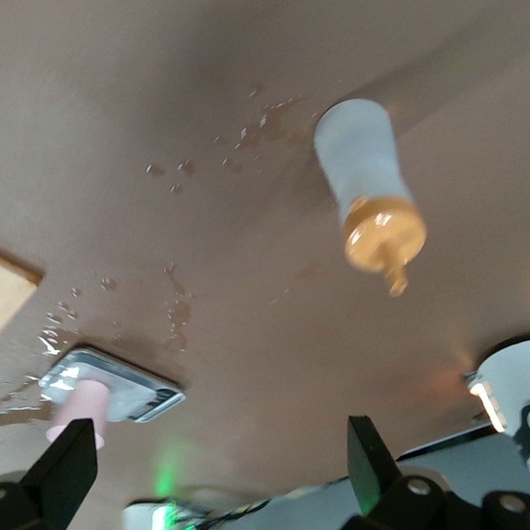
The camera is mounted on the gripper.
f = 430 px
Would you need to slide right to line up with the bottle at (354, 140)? yes
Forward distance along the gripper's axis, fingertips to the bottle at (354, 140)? 0.191 m
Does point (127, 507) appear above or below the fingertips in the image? below
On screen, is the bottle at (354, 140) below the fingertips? no
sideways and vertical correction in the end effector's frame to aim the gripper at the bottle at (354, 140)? 0.095 m to the right, 0.139 m up
